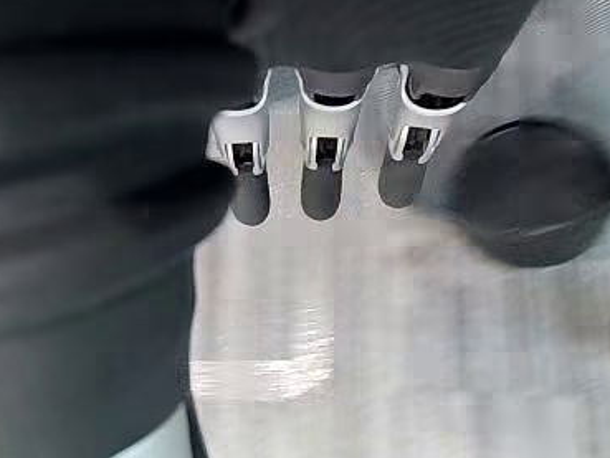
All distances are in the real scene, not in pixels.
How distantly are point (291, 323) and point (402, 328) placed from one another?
0.505 feet

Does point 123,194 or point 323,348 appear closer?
point 123,194

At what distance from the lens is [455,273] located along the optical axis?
23.75 inches

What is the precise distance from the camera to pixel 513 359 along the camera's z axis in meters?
0.57

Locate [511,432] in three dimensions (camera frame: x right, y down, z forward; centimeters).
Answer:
(22.9, 22.7, 55.6)

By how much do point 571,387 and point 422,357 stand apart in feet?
0.52

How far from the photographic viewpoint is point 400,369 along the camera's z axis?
61.5 centimetres

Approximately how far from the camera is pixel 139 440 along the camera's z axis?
61 mm

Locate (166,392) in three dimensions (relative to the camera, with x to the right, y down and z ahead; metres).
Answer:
(-0.018, 0.021, 0.062)

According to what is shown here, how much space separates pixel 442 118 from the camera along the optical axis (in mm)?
132

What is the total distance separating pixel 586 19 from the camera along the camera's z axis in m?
0.58

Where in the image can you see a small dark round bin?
[531, 192]

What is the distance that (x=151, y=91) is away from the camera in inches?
1.95

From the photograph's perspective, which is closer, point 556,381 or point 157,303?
point 157,303

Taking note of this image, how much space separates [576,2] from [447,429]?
515 millimetres

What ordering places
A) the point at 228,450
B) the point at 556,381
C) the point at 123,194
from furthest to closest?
the point at 228,450, the point at 556,381, the point at 123,194

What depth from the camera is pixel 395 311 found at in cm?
62.6
